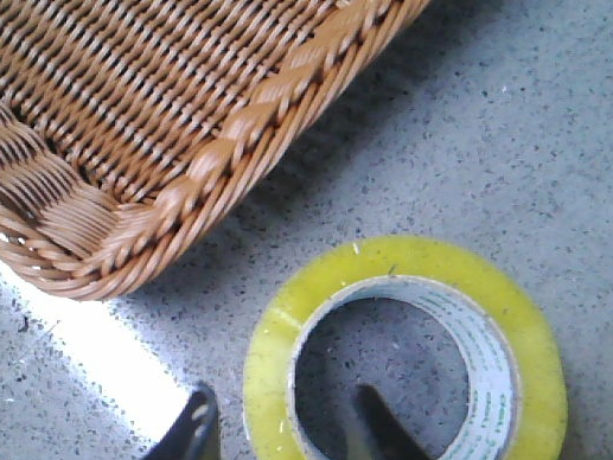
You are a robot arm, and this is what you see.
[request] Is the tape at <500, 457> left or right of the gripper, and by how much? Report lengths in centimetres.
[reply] 7.5 centimetres right
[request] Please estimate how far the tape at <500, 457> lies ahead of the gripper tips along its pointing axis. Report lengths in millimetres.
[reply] Approximately 63 millimetres
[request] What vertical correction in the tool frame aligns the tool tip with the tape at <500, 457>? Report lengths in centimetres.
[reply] 5.6 centimetres down
